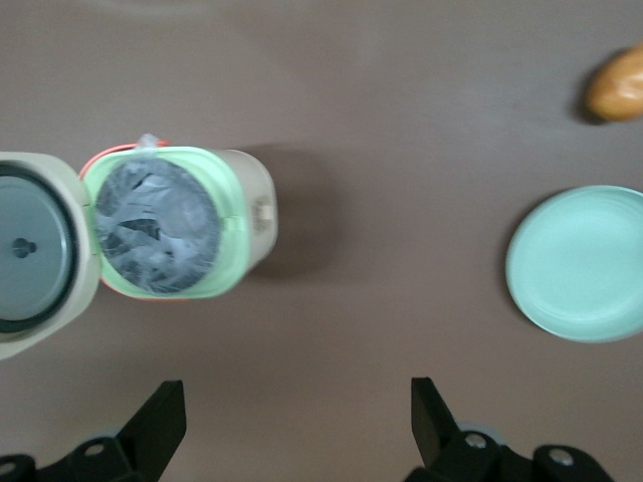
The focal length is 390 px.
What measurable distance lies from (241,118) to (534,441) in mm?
628

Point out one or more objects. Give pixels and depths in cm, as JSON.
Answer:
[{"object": "cooker", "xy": [250, 217], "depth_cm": 41.3}]

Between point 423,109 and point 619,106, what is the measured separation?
0.689 feet

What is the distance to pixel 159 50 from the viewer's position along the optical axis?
530 millimetres

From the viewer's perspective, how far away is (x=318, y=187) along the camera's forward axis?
535mm

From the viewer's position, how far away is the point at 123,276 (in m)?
0.383

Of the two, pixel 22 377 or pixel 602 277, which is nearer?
pixel 602 277

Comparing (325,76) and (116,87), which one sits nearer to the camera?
(325,76)

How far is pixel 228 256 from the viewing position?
0.395 metres

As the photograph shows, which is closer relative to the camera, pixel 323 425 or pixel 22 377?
pixel 323 425

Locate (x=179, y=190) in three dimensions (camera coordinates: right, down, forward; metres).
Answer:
(-0.136, -0.048, 0.359)

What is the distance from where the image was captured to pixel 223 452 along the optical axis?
66.0 centimetres

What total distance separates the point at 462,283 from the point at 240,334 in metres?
0.341

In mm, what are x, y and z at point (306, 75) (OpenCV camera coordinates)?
(-25, -218, 506)

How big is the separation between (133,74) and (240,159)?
0.799 feet

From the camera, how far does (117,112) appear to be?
0.560 metres

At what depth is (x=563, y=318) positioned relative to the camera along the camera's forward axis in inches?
19.99

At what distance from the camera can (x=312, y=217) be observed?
0.546 meters
